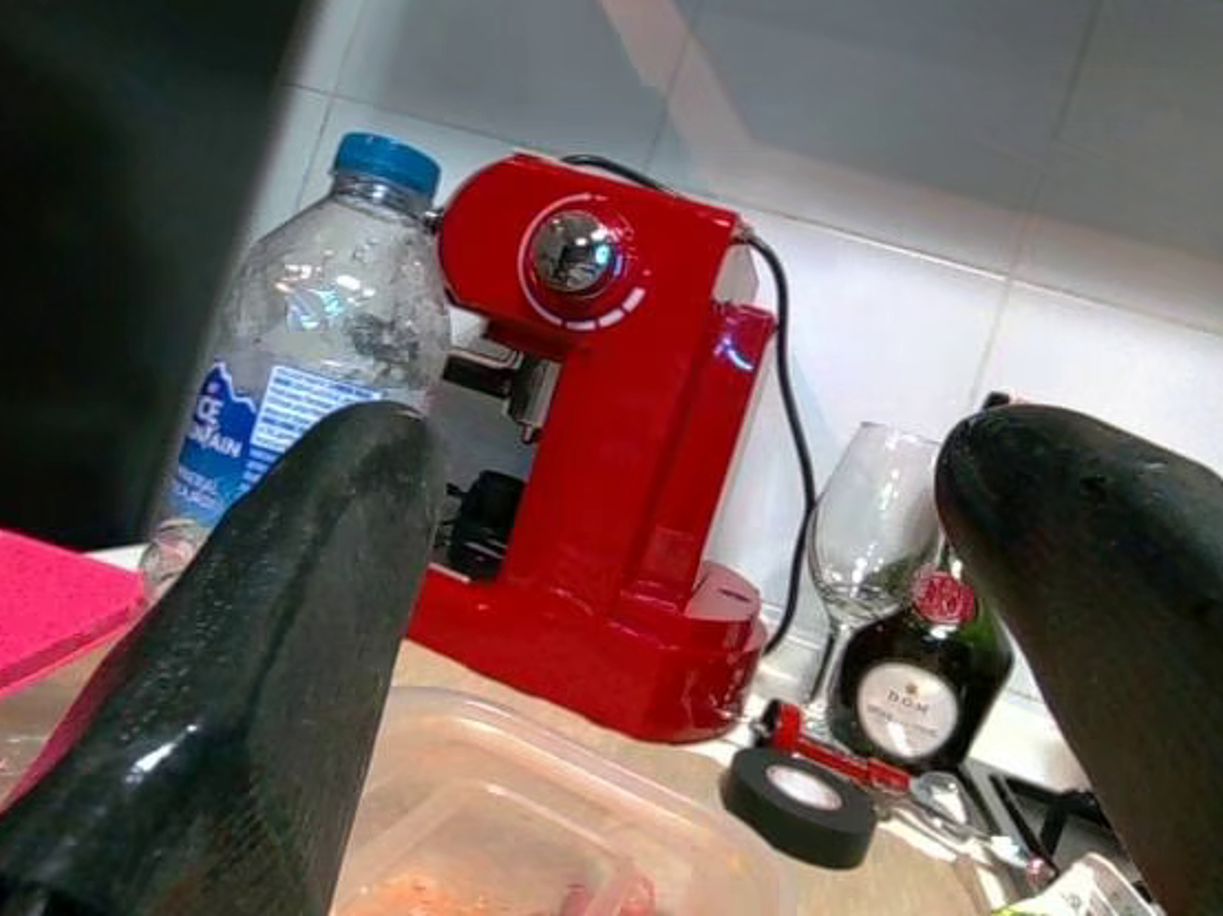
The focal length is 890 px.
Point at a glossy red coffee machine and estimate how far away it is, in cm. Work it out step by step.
Pixel: (621, 451)
Edge pixels: (583, 715), (619, 180)
Size in the image = √((619 − 583)² + (715 − 180)²) = 536 px
True size ≈ 28.8 cm
Depth = focal length × true size / size in the image = 890 × 28.8 / 536 = 47.8 cm
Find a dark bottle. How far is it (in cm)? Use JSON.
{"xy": [919, 685], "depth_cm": 52.2}
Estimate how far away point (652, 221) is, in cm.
48.3
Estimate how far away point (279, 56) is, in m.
0.71
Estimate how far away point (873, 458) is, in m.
0.53
